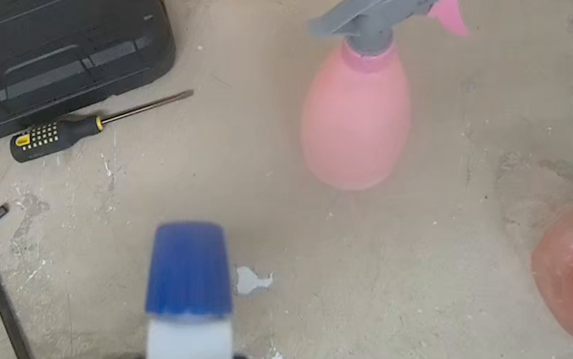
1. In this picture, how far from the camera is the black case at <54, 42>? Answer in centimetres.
approximately 40.6 centimetres
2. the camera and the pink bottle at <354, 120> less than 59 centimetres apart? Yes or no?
yes
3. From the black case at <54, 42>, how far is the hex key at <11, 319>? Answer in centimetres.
approximately 24.1 centimetres
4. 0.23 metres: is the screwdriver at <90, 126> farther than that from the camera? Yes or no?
yes
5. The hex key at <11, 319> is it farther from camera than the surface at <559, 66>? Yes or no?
no
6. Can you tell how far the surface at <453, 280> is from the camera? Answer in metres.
approximately 0.402 metres
